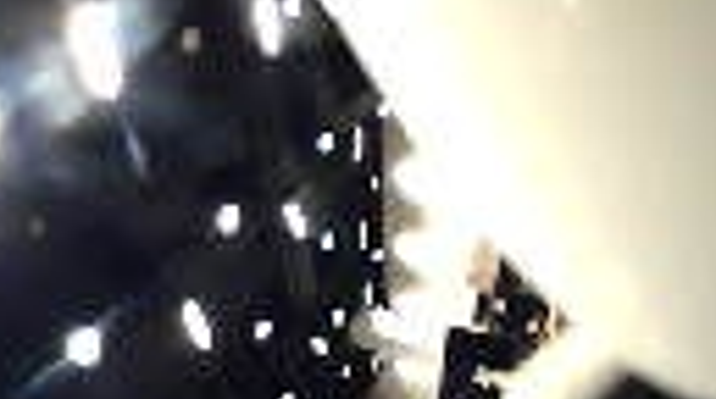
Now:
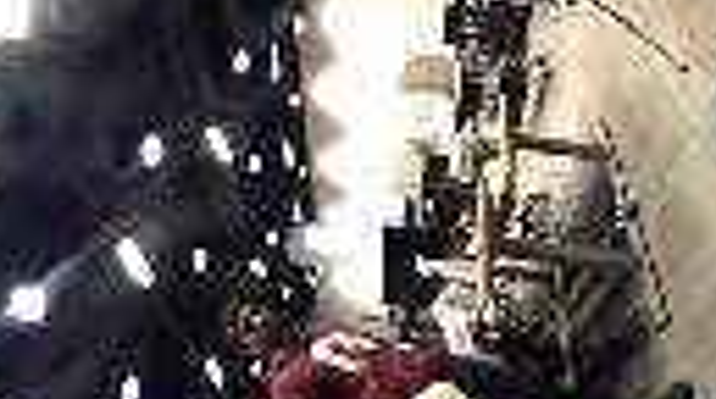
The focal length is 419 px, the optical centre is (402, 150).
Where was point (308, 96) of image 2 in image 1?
[389, 181]
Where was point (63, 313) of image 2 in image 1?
[113, 359]
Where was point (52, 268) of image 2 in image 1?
[108, 314]
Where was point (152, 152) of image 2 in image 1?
[228, 218]
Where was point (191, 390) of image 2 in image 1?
out of view
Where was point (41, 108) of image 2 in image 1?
[120, 159]
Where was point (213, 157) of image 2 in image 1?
[288, 234]
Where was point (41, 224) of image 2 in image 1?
[103, 270]
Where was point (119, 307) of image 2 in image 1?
[172, 364]
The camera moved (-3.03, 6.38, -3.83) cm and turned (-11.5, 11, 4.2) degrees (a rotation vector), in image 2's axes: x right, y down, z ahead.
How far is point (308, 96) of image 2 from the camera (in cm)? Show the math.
In image 1: (389, 181)
Lens distortion: small
With the camera's turn undone = (389, 181) rotated by (11.5, -11, -4.2) degrees = (306, 100)
Parallax in y = 100 − 96 = 4 px, too small to triangulate
Depth ≈ 686.1 cm
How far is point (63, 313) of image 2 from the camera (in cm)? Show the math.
In image 1: (113, 359)
Lens distortion: too large to triangulate
Depth ≈ 292.6 cm
